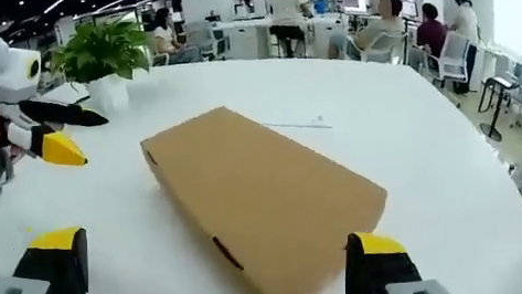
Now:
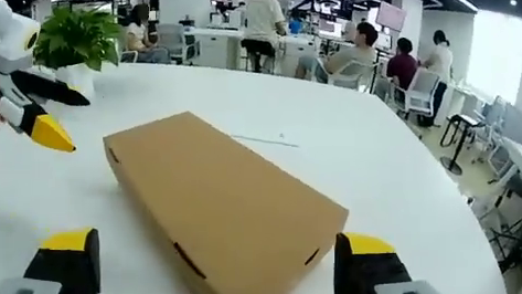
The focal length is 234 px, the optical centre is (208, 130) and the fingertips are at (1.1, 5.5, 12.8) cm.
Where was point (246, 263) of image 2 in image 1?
[283, 252]
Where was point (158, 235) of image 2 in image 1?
[198, 231]
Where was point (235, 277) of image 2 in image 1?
[272, 267]
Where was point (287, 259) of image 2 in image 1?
[325, 245]
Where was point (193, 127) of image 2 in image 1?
[227, 121]
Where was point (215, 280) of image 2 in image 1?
[252, 270]
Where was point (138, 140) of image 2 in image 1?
[174, 141]
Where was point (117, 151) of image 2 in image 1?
[154, 154]
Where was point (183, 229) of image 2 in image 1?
[221, 222]
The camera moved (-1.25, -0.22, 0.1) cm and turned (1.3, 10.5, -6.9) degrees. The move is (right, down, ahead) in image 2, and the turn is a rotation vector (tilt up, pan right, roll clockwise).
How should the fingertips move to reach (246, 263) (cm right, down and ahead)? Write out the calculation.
Same point in image 1: (283, 252)
Lens distortion: too large to triangulate
Depth ≈ 15.4 cm
Right of the camera ≈ 2.8 cm
Down from the camera ≈ 10.0 cm
From the fingertips = (right, down, depth) − fingertips = (2.8, 10.0, 15.4) − (1.1, 5.5, 12.8) = (1.7, 4.5, 2.6) cm
Would the fingertips close on that exact spot? no
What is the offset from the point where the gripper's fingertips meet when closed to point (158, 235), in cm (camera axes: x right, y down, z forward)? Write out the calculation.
Same point in image 1: (198, 231)
Lens distortion: too large to triangulate
Depth ≈ 21.1 cm
Right of the camera ≈ -5.0 cm
Down from the camera ≈ 10.5 cm
From the fingertips = (right, down, depth) − fingertips = (-5.0, 10.5, 21.1) − (1.1, 5.5, 12.8) = (-6.1, 5.0, 8.3) cm
Would the fingertips close on that exact spot? no
